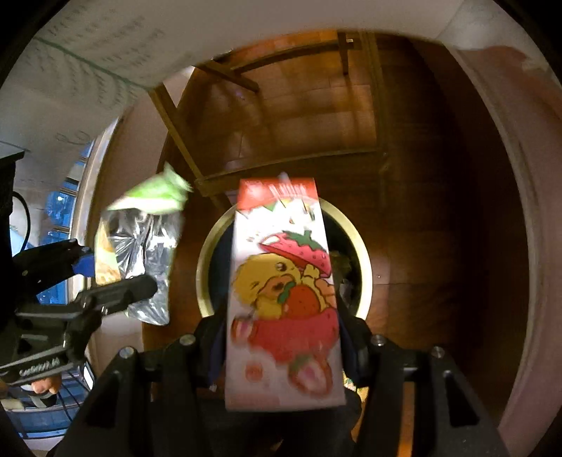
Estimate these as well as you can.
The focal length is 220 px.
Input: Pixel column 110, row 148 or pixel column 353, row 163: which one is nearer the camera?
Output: Pixel column 353, row 163 is nearer the lens.
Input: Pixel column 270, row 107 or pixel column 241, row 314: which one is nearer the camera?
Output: Pixel column 241, row 314 is nearer the lens.
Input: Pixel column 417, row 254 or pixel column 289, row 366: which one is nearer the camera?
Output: Pixel column 289, row 366 is nearer the lens.
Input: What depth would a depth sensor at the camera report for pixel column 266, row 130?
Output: I'd estimate 58.1 cm.
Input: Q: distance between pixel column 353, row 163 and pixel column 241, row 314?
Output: It comes to 31.8 cm.
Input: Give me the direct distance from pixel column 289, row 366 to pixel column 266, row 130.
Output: It's about 63.7 cm.
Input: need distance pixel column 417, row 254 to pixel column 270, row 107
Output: Best guess: 59.1 cm.
